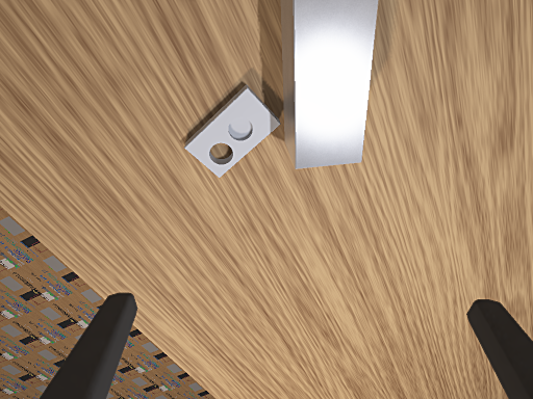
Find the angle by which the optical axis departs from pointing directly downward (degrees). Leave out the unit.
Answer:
33
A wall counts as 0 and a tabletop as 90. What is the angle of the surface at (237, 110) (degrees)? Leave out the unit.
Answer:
90
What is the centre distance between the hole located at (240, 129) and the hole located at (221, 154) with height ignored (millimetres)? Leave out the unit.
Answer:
30
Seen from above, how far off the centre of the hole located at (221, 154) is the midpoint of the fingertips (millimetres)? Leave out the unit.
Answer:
60
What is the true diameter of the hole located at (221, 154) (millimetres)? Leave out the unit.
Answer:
22
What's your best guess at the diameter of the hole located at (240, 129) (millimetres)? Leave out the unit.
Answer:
22
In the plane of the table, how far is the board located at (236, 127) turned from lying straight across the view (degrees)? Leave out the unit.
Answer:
42
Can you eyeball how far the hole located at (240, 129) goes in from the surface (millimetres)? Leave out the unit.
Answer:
5
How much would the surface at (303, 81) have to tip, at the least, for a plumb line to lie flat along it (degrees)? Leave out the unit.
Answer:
90
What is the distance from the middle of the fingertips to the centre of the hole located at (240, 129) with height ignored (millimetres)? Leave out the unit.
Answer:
31
